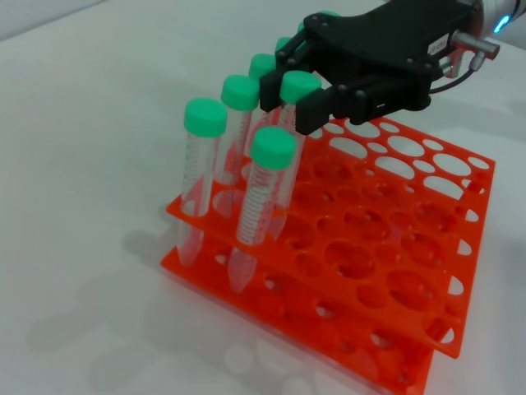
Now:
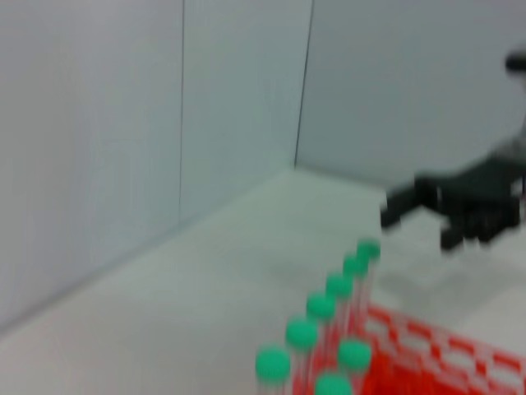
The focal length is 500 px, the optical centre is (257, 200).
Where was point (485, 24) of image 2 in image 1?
out of view
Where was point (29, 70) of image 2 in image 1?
out of view
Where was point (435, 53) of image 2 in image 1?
out of view
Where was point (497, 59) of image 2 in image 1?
out of view
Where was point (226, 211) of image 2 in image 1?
out of view
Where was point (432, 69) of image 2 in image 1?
out of view
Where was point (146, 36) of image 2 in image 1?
out of view
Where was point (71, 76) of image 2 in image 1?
out of view
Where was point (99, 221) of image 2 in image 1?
out of view
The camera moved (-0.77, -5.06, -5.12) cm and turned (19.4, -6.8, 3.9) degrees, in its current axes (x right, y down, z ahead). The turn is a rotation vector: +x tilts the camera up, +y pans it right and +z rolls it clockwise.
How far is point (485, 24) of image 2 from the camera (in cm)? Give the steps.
Same point in image 1: out of view, so can't triangulate
Depth by eye: about 80.7 cm
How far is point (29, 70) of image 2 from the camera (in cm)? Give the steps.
Same point in image 1: out of view, so can't triangulate
Depth by eye: about 43.4 cm
